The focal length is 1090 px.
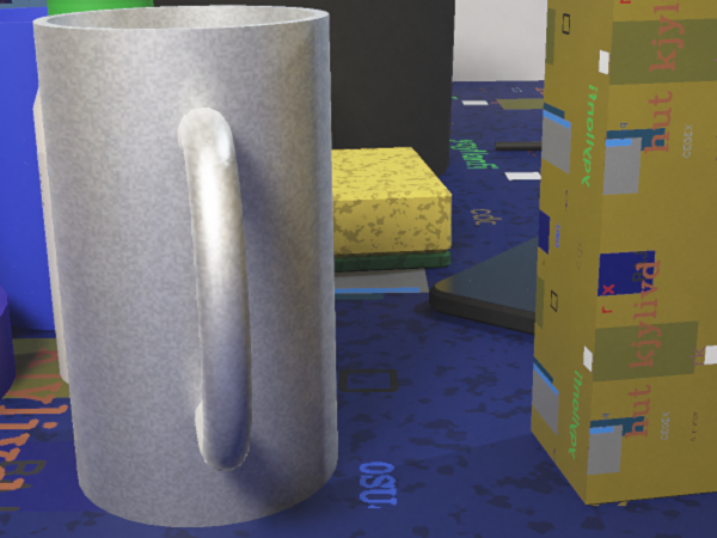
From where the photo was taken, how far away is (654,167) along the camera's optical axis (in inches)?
9.37

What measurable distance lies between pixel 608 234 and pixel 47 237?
171mm

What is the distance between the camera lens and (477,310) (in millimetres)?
379

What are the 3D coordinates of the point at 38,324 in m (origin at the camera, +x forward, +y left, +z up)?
(0.379, 0.112, -0.019)

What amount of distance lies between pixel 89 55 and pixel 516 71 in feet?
2.511

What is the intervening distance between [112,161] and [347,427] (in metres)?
0.111

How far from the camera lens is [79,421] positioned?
0.262 meters

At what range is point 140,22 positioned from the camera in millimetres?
278

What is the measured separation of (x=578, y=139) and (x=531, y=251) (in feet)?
0.613

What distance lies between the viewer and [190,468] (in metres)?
0.250

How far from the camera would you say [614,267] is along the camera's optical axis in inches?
9.58

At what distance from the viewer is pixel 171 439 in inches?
9.75

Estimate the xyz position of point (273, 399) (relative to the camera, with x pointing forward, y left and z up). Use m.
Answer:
(0.251, 0.020, -0.030)

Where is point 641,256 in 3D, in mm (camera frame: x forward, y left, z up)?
(244, -63, 3)

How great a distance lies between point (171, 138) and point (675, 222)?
0.367ft

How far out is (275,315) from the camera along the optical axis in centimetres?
24.6

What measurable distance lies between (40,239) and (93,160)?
5.68 inches

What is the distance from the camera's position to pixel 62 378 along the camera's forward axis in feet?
1.109
